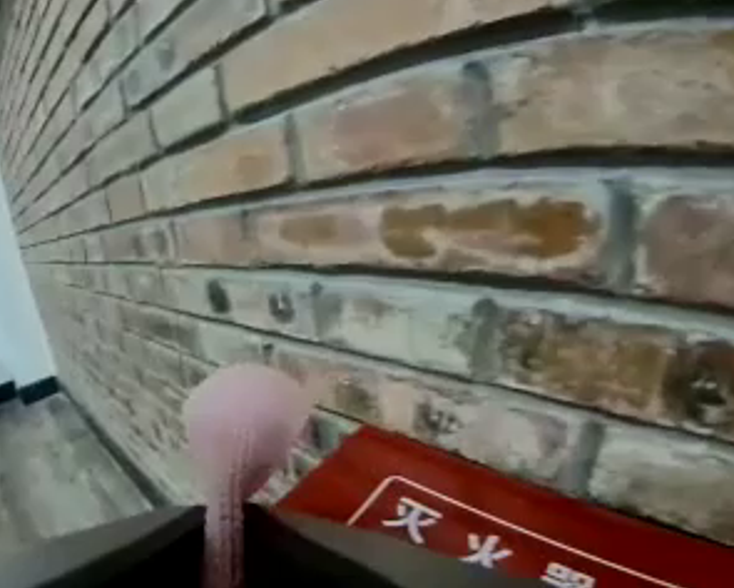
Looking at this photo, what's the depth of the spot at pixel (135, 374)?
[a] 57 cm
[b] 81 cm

a

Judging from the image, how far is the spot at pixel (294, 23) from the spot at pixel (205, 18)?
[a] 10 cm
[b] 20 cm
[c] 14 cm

a

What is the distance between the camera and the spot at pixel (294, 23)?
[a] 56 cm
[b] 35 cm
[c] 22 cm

c

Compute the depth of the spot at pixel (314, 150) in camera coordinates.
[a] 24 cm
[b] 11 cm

a

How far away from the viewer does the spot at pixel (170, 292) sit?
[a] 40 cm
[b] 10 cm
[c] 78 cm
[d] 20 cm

a

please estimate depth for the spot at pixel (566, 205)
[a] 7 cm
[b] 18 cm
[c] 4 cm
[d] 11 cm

b

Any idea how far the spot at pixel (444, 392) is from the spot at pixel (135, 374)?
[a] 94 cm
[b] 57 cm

b

